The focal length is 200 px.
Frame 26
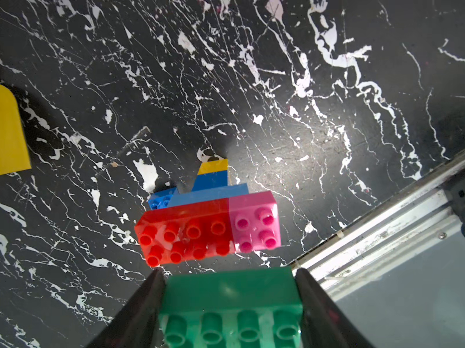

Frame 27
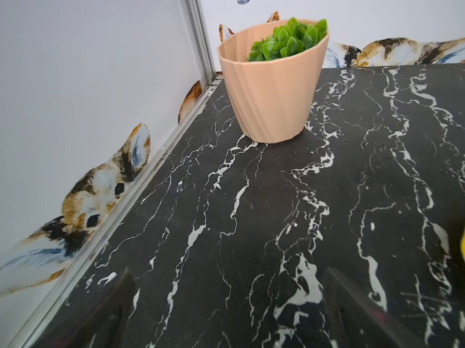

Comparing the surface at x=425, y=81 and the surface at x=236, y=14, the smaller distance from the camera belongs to the surface at x=425, y=81.
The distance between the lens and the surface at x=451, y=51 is 353 millimetres.
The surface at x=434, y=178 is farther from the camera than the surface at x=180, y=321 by 44 millimetres.
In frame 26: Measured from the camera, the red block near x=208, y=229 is 129 millimetres away.
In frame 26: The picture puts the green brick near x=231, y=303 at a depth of 83 millimetres.
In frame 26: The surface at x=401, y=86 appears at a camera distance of 211 millimetres.
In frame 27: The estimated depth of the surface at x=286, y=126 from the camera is 265 millimetres.
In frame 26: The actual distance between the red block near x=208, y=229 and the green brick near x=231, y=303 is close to 51 millimetres.
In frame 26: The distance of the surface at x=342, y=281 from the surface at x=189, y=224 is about 287 millimetres.
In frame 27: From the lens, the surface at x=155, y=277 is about 204 millimetres away.
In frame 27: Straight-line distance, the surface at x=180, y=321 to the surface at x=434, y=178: 300 millimetres.
